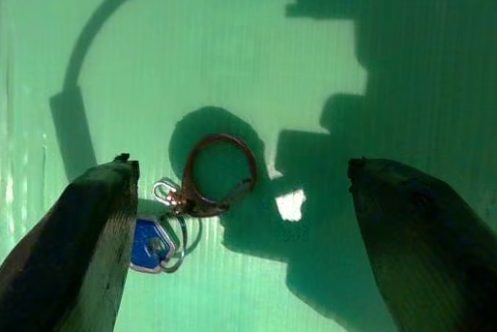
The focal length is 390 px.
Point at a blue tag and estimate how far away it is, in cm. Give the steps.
Pixel: (152, 247)
Opposite edges: (150, 272), (158, 221)
Apparent size = sqrt((158 - 150)**2 + (272 - 221)**2) = 52 px
True size ~ 1.8 cm
Depth = focal length * true size / apparent size = 390 * 1.8 / 52 = 13.5 cm
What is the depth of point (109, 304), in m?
0.08
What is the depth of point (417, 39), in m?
0.10
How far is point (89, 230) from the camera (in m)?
0.07
